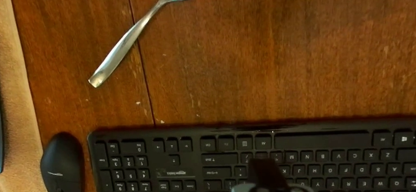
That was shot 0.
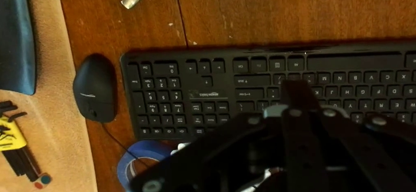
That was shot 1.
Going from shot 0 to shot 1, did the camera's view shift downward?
Yes

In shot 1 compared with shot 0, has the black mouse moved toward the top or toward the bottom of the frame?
Toward the top

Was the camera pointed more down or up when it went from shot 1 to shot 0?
Up

